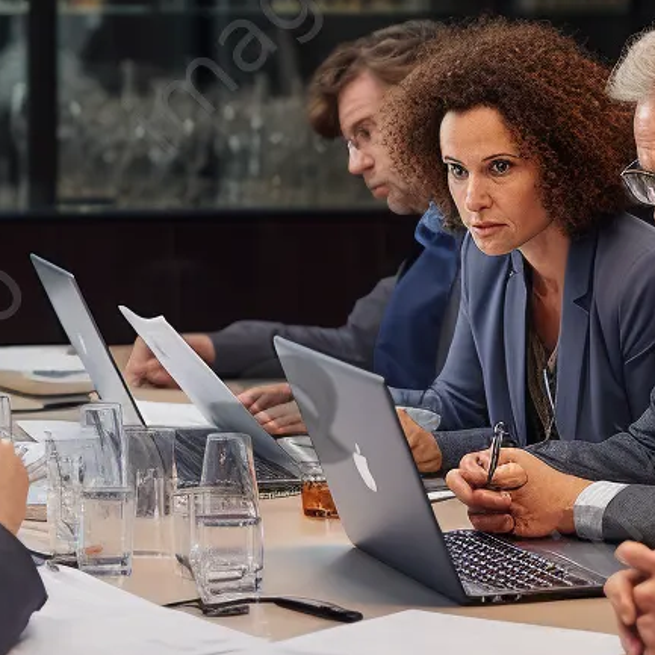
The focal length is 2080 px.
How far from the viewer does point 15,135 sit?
582 centimetres

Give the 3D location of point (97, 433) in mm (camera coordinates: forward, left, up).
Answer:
(2319, 253, -117)

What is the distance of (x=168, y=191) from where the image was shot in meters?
5.90

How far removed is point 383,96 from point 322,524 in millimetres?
1745

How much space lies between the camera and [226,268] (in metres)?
5.73

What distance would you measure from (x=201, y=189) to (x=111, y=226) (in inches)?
14.4

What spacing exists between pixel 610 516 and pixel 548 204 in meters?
0.91

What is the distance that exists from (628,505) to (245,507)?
49 centimetres

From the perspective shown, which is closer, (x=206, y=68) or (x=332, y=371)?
(x=332, y=371)

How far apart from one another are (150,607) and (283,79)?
412cm

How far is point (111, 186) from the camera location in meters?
5.83

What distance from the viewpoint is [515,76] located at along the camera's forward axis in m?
3.24

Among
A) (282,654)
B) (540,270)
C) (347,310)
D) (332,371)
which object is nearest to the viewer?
(282,654)

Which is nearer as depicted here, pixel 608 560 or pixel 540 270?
pixel 608 560

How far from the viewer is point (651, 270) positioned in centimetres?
304

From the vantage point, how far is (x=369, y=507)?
224 centimetres

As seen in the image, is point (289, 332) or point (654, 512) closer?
point (654, 512)

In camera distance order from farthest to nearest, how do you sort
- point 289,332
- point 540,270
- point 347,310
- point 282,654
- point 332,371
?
1. point 347,310
2. point 289,332
3. point 540,270
4. point 332,371
5. point 282,654

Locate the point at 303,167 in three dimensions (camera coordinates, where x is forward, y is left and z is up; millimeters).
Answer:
(5933, 68, 456)

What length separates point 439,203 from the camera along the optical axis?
3.64 metres

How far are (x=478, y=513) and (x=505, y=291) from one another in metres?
0.99

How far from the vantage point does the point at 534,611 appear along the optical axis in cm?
203

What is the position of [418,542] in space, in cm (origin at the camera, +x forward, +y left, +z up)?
(212, -9, -22)
